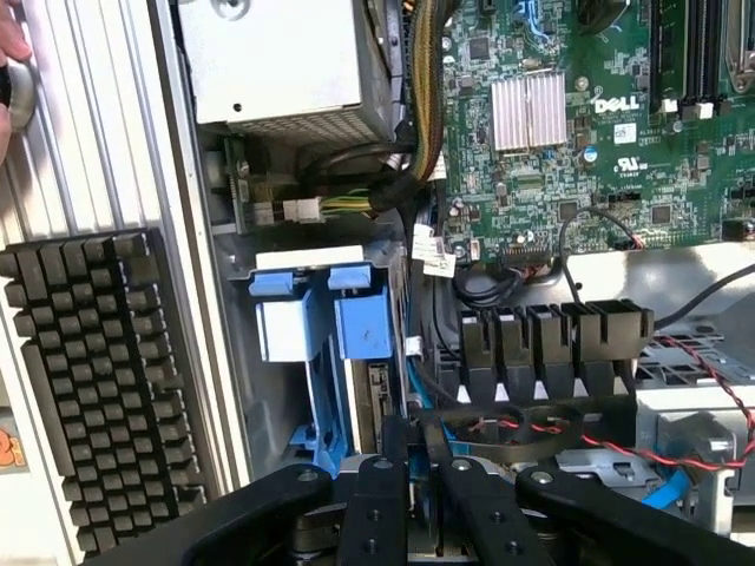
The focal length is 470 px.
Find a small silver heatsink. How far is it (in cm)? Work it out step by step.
Pixel: (531, 100)
Edges: (491, 113), (566, 110)
Apparent size = √((566 - 491)² + (113 - 110)²) = 75 px
True size ≈ 4.5 cm
Distance from the camera = focal length · true size / apparent size = 470 · 4.5 / 75 = 28.2 cm
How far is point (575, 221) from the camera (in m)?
0.307
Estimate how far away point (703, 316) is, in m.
0.319
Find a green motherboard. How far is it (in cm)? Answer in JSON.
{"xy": [658, 158], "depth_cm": 29.3}
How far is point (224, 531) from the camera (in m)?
0.082
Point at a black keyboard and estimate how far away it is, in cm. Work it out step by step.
Pixel: (103, 350)
Edges: (38, 404), (188, 364)
Apparent size = √((188 - 38)² + (404 - 364)²) = 155 px
True size ≈ 12.7 cm
Distance from the camera = focal length · true size / apparent size = 470 · 12.7 / 155 = 38.5 cm
